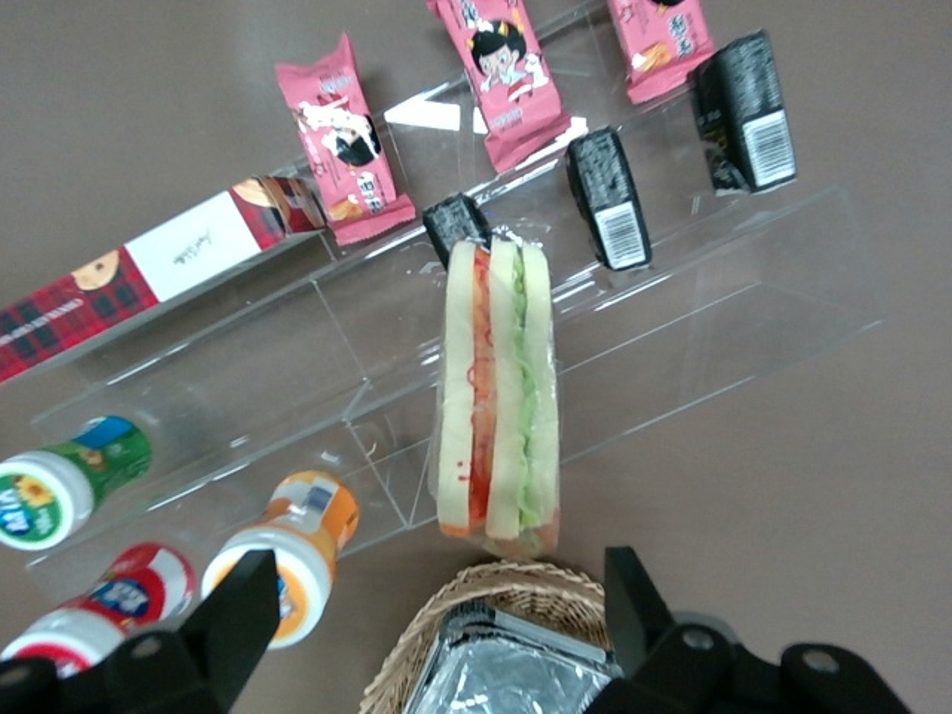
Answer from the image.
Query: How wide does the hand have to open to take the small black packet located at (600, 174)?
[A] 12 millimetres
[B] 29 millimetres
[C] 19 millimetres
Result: B
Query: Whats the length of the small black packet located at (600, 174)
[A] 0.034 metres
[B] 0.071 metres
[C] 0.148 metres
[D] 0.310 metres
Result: B
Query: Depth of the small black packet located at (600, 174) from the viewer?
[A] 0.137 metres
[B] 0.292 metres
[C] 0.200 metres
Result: B
